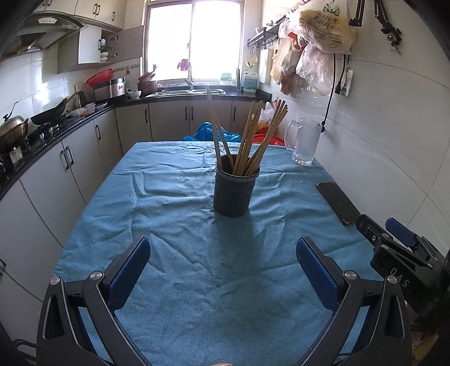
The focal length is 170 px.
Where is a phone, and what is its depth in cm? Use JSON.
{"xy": [336, 198], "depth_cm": 40.3}
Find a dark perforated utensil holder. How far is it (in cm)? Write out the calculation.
Position in the image: (233, 191)
Edge pixels: (215, 182), (251, 194)
Apparent size = sqrt((251 - 215)^2 + (194 - 182)^2) = 38 px
Actual size ≈ 7.2 cm
Distance = focal length * actual size / apparent size = 170 * 7.2 / 38 = 32.2 cm
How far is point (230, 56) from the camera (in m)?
1.583
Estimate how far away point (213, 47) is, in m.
1.501
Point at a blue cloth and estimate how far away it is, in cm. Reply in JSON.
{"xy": [222, 290], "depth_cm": 22.3}
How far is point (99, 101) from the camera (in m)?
1.166
